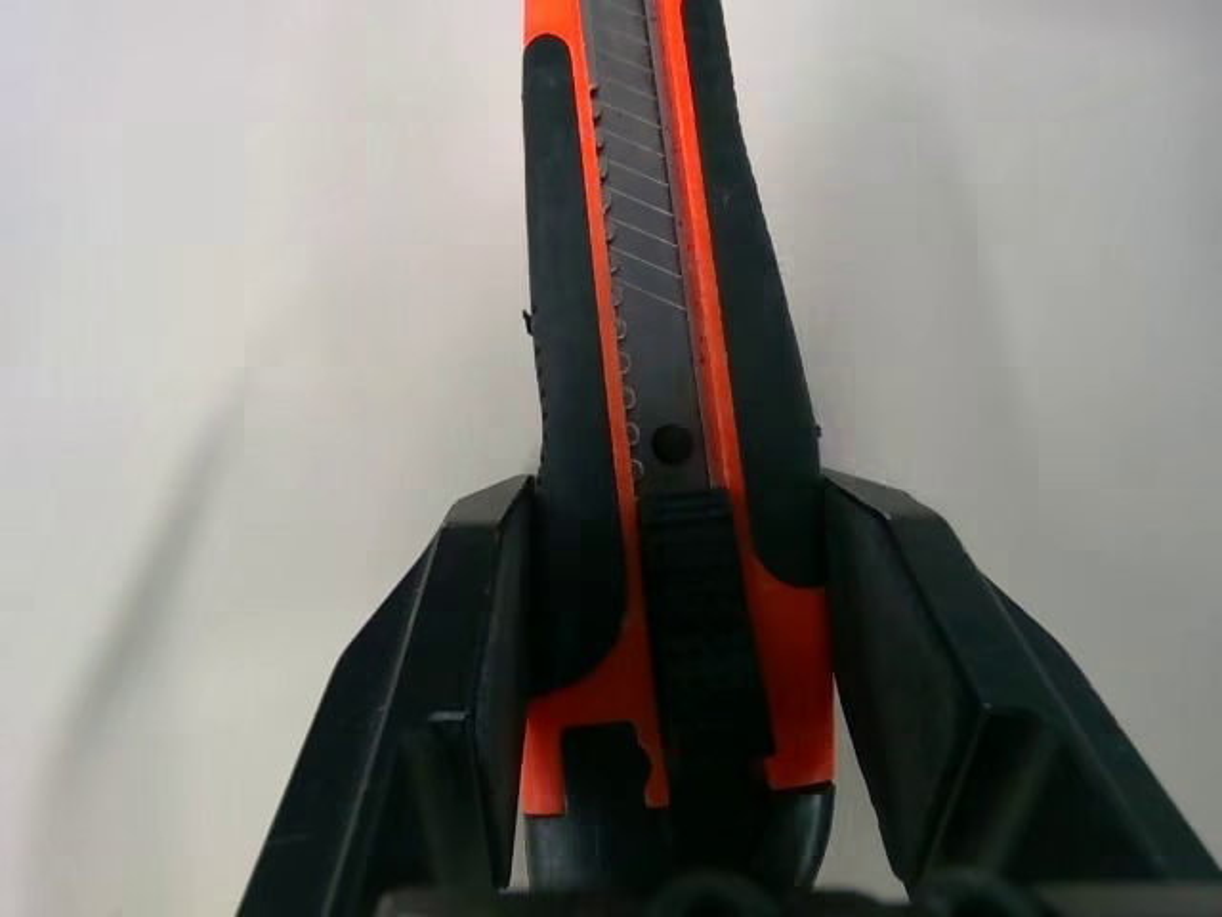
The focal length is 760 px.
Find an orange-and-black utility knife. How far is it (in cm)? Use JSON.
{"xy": [680, 725], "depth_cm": 8.2}
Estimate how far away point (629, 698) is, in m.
0.083
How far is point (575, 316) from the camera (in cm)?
9.5
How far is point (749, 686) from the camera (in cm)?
8.3
